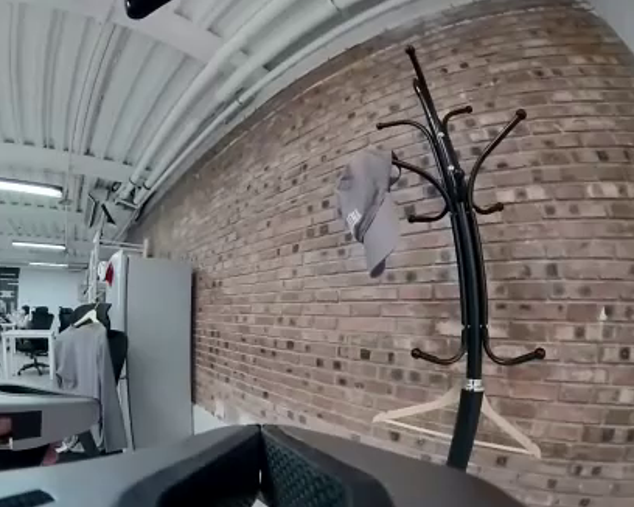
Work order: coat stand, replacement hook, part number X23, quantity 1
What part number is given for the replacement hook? X23
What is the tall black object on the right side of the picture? It is a coat stand with curved hooks.
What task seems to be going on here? It looks like clothes or hangers are being handled at a coat rack.
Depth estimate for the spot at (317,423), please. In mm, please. ~912 millimeters
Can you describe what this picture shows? An office with a brick wall, a black coat stand holding a cap and a wooden hanger, a tall grey cabinet, and a grey garment on a hanger to the left, with parts of the gripper along the bottom.
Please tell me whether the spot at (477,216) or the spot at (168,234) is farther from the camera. the spot at (168,234)
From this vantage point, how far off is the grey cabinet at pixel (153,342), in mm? ~1286 millimeters
